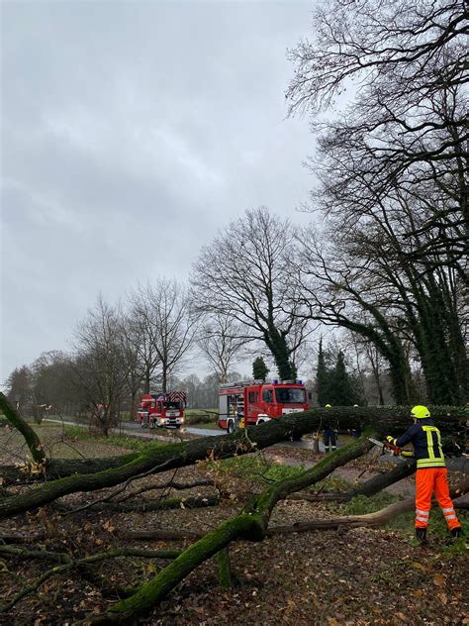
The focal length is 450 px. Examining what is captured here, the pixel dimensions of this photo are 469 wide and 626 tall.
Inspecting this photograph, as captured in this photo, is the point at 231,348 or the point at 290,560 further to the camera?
the point at 231,348

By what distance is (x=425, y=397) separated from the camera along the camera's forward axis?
27453 mm

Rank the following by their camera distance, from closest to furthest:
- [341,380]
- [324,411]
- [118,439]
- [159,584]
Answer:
[159,584]
[324,411]
[118,439]
[341,380]

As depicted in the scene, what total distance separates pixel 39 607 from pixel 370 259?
13087mm

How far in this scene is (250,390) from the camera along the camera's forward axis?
2169cm

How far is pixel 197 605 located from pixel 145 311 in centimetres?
3505

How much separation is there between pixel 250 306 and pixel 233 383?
29.9 feet

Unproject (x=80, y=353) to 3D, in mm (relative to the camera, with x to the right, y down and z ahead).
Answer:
(-8671, 2258, 25234)

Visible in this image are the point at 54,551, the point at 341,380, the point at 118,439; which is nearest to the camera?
the point at 54,551

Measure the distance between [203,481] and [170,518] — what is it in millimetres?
716

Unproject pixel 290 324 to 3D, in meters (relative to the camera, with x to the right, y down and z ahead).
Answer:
(3.83, 0.78, 30.66)

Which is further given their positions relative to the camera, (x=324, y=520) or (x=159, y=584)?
(x=324, y=520)

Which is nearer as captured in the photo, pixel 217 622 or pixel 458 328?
pixel 217 622

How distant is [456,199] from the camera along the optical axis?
1252cm

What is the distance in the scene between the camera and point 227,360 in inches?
1769

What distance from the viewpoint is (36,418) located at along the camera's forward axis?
30.2m

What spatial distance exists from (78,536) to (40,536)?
43cm

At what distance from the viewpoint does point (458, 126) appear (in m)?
10.1

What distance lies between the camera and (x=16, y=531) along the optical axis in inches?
248

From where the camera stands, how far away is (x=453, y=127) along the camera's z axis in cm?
1059

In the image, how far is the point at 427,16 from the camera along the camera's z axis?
25.7ft

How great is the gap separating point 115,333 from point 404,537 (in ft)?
69.9

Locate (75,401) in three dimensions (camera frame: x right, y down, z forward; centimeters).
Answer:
(-838, 467, 2362)
